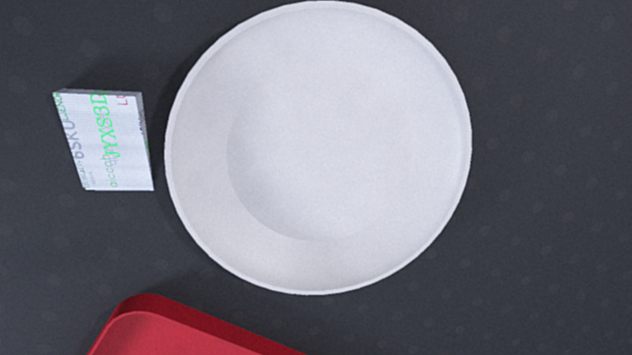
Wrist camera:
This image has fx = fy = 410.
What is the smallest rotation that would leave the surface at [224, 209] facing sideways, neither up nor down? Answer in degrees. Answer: 63
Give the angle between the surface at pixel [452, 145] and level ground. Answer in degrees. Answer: 38
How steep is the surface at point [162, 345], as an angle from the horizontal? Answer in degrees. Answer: 0
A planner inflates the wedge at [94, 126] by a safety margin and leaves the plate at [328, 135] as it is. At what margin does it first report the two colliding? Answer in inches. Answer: 1.1
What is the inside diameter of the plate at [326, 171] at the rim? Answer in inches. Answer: 10.3
